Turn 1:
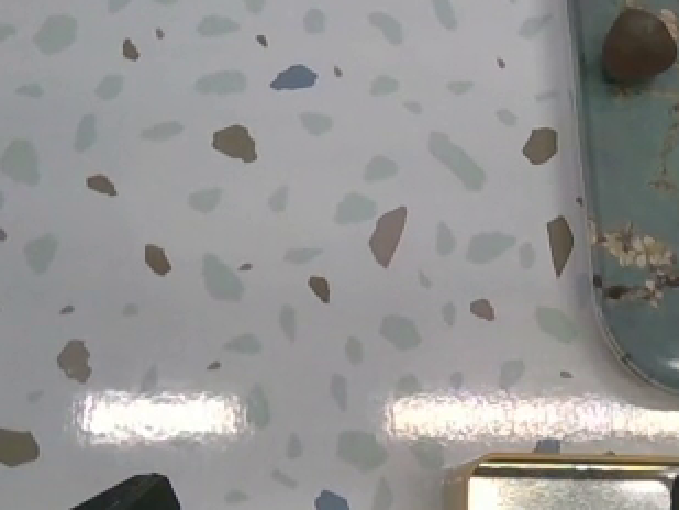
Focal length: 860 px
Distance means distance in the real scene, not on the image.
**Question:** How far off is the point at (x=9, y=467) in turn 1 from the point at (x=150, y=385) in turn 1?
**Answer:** The distance is about 5.8 cm.

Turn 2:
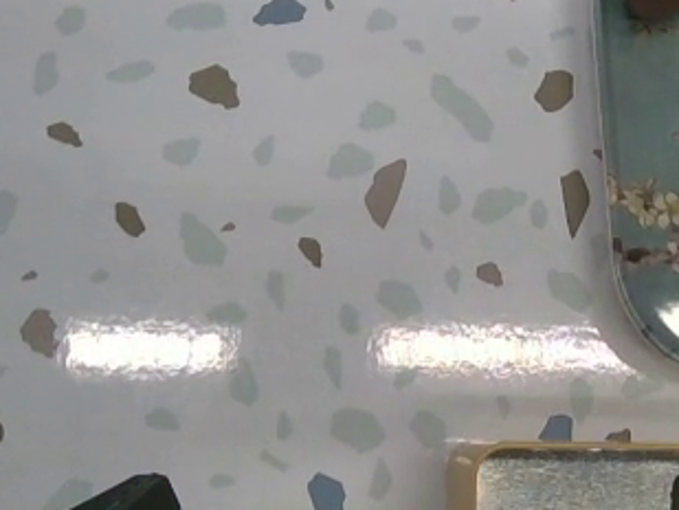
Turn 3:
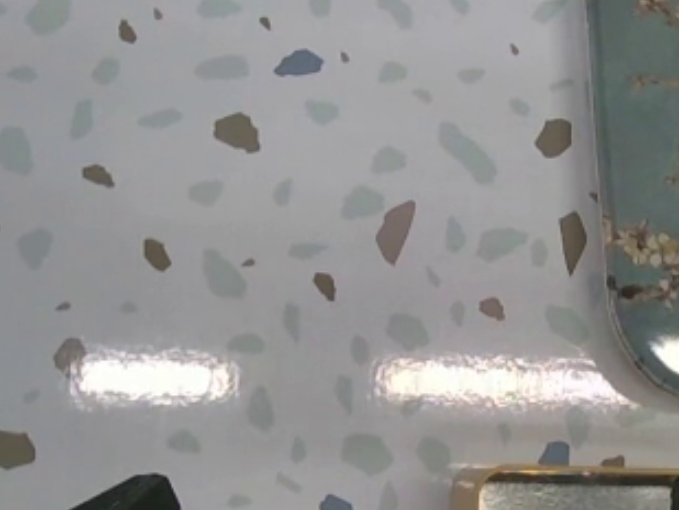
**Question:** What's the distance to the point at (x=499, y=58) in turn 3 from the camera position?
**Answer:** 36.8 cm from the camera.

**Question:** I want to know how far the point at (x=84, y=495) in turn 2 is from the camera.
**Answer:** The point at (x=84, y=495) in turn 2 sits about 30.3 cm away.

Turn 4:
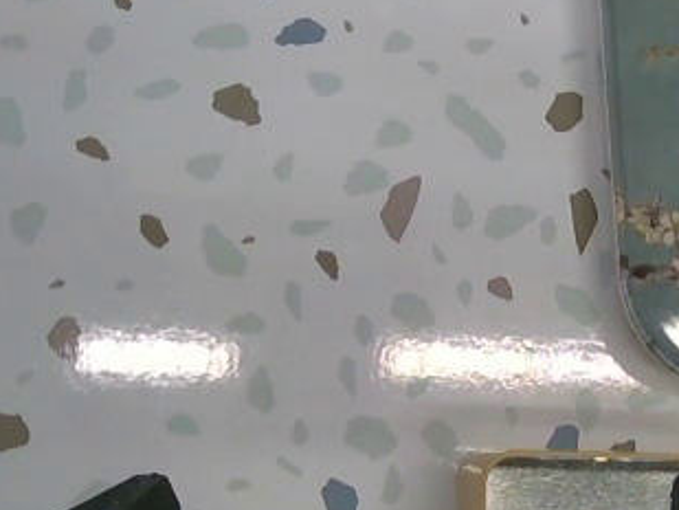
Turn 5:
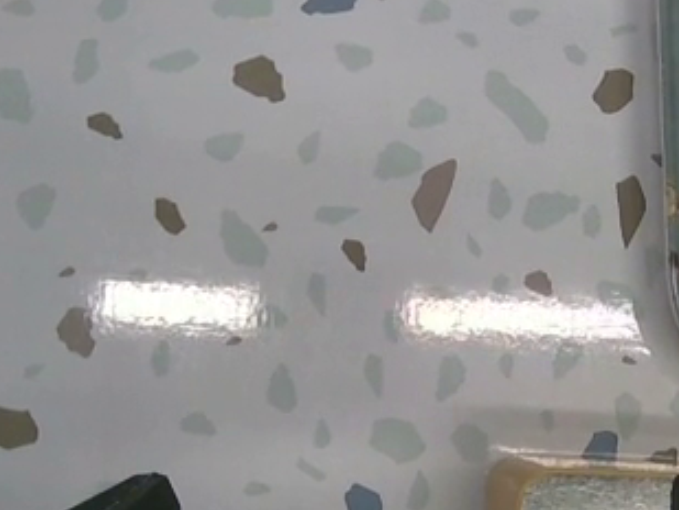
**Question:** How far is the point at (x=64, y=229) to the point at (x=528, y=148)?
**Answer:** That's roughly 16.5 cm.

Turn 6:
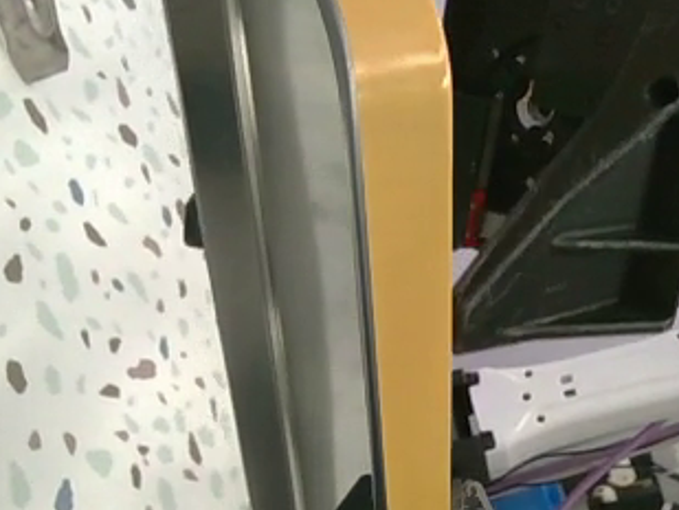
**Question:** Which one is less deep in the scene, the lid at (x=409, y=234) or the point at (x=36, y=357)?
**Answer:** Pretty sure it's the lid at (x=409, y=234).

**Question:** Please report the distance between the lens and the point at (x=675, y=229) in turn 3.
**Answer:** I'd say 34.8 cm.

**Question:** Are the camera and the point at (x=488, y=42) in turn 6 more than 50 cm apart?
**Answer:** no

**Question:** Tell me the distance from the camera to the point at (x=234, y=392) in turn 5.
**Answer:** That's 30.2 cm.

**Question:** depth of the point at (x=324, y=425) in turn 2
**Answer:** Maybe 31.0 cm.

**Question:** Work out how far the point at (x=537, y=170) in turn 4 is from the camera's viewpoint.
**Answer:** Close to 34.3 cm.

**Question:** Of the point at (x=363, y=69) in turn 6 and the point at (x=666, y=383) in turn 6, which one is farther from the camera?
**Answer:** the point at (x=666, y=383) in turn 6

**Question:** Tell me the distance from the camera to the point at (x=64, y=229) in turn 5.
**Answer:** Approximately 31.0 cm.

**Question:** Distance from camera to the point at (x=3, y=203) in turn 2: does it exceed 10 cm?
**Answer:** yes

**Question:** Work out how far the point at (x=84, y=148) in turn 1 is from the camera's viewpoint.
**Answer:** About 36.7 cm.

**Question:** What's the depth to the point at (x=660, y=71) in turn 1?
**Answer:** I'd estimate 37.0 cm.

